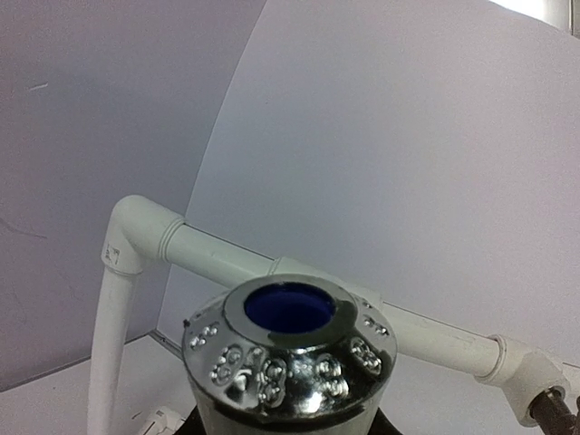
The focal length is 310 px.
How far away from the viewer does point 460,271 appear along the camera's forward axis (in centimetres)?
45.7

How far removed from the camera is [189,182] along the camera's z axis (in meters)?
0.62

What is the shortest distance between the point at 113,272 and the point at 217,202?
0.44m

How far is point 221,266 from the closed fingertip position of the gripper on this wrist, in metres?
0.09

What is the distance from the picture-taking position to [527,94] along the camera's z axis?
15.91 inches

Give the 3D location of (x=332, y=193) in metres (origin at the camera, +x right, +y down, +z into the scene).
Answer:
(0.085, -0.043, 0.537)

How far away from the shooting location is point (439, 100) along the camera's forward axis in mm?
467

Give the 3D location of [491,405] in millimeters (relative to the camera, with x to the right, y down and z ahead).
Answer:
(392, 353, 424)

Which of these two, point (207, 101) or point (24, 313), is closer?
point (24, 313)

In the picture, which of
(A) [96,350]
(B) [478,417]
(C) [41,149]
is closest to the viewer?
(A) [96,350]

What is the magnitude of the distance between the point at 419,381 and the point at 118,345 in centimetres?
50.6

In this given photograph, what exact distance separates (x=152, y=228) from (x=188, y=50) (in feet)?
1.38

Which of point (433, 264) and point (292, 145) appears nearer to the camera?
point (433, 264)

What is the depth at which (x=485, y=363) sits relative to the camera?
0.14 metres

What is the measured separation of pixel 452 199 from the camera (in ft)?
1.52

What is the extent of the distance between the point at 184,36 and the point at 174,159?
0.738 feet

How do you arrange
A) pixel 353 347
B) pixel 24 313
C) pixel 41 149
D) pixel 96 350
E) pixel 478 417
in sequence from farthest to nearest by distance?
pixel 478 417
pixel 24 313
pixel 41 149
pixel 96 350
pixel 353 347

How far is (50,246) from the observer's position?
366 millimetres

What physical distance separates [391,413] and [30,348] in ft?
2.15

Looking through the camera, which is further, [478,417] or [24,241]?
[478,417]

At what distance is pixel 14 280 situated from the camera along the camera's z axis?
0.32 m

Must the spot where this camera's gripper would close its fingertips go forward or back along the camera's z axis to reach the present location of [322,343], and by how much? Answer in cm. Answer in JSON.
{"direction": "back", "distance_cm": 4.1}

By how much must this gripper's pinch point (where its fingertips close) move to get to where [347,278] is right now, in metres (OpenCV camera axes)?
(0.109, 0.054, 0.434)

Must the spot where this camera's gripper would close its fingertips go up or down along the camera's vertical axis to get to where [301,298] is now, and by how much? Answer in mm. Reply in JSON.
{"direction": "up", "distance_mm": 33}

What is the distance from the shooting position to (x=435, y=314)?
471 millimetres

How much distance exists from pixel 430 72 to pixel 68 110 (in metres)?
0.57

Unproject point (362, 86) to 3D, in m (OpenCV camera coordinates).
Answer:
(0.143, -0.236, 0.514)
